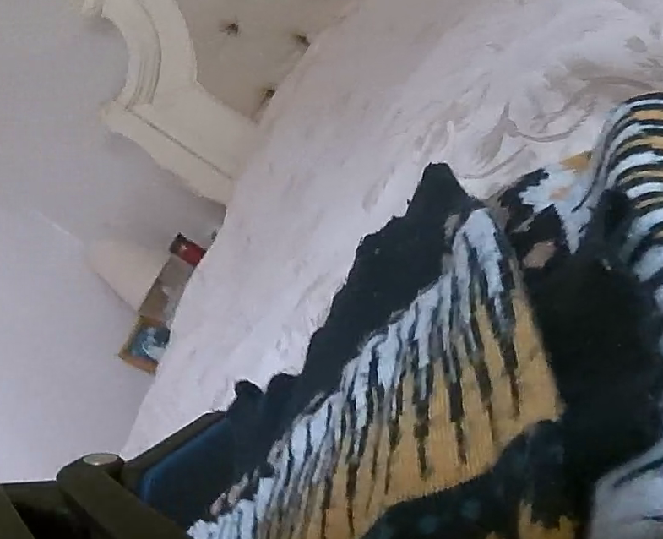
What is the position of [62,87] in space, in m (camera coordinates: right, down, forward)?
(-0.732, -0.477, 1.533)

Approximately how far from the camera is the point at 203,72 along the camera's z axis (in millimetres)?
1373

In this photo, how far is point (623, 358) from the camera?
102mm

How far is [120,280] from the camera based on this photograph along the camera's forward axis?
5.698 ft

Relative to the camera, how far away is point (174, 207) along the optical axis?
1677 millimetres

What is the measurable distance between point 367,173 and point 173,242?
50.33 inches

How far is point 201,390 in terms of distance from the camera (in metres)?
0.62

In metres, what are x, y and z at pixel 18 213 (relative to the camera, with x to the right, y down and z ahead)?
(-1.015, -0.182, 1.852)

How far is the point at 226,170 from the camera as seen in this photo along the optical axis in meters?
1.53

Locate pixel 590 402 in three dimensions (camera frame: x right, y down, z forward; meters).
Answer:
(0.045, 0.024, 0.103)

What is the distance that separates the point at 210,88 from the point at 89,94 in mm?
380

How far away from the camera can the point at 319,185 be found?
672 mm

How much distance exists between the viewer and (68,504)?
84 mm

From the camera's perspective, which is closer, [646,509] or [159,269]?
[646,509]

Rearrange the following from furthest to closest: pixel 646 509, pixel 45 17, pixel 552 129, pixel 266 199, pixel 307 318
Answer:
pixel 45 17 → pixel 266 199 → pixel 307 318 → pixel 552 129 → pixel 646 509

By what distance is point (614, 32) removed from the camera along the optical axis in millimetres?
209

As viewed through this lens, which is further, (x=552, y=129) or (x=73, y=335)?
(x=73, y=335)

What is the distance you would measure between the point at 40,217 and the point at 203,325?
4.242 feet

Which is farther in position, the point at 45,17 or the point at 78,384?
the point at 78,384

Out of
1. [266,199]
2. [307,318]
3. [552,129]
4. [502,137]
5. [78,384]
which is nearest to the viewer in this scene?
[552,129]

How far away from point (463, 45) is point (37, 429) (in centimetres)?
154.7

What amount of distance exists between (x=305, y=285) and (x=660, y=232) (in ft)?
1.20

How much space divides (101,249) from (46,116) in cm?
41.1
